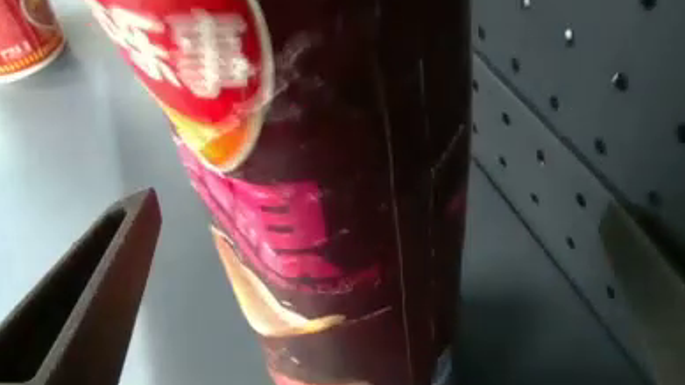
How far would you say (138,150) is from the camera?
12.80 inches

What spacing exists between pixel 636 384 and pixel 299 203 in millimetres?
172

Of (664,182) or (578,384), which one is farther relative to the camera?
(578,384)

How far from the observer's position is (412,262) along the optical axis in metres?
0.119

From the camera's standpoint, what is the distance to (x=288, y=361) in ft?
0.493

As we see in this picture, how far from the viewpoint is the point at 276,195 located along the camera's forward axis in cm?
9.6

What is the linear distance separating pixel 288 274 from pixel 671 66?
0.385 ft

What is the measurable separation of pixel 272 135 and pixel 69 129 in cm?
30.1

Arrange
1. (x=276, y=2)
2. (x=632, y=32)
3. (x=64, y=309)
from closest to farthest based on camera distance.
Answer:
(x=276, y=2), (x=64, y=309), (x=632, y=32)

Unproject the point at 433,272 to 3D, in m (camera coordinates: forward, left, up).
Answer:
(0.127, -0.020, -0.018)

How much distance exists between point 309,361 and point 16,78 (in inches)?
13.13

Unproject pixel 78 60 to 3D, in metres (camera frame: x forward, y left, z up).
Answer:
(0.392, 0.177, 0.088)

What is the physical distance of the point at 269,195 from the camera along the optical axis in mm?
97

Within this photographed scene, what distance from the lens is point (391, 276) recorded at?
0.390 feet

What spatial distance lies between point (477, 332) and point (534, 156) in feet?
0.245

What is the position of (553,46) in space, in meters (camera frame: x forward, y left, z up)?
(0.201, -0.073, 0.050)

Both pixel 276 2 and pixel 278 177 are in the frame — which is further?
pixel 278 177

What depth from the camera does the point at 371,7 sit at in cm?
7.6

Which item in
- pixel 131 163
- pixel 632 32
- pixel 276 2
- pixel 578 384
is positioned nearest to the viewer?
pixel 276 2

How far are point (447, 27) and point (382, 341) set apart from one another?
77 mm

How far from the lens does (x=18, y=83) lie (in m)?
0.381

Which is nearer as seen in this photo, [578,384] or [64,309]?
[64,309]

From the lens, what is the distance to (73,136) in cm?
33.9
